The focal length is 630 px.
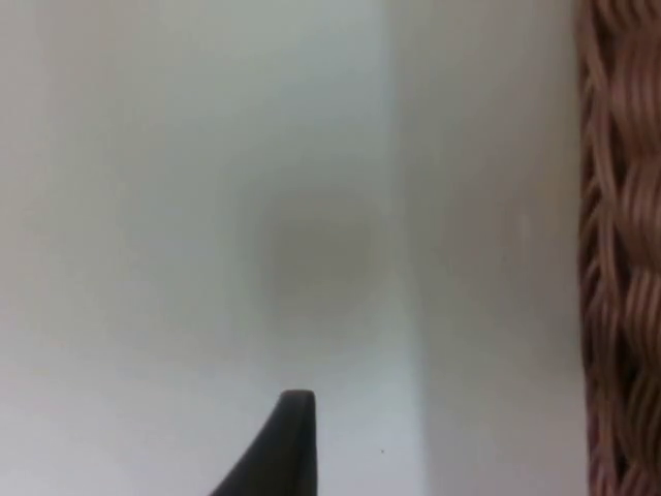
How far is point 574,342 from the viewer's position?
0.17 meters

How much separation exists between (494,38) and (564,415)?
100 mm

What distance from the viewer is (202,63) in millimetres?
139

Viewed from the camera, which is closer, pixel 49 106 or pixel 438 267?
pixel 49 106

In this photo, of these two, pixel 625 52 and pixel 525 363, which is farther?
pixel 525 363

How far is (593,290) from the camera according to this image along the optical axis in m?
0.16

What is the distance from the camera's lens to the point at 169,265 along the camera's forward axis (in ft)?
0.47

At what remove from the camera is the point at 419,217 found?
0.15 meters

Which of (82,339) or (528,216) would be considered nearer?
(82,339)

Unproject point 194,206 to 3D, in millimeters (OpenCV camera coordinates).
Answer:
(-31, -12, 142)

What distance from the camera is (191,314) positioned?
0.478 ft

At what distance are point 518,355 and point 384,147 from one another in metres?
0.07

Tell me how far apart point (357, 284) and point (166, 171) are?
0.169 ft

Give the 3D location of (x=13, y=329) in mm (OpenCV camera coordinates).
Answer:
(-69, 15, 138)

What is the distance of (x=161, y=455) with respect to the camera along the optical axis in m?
0.15

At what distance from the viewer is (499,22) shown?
15.3 centimetres

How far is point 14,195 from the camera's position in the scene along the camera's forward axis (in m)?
0.13

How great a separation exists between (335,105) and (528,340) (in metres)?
0.08

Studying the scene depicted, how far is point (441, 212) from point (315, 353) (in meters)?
0.05

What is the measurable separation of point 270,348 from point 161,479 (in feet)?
0.13

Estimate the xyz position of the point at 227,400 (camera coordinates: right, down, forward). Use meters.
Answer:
(-0.025, 0.033, 0.151)
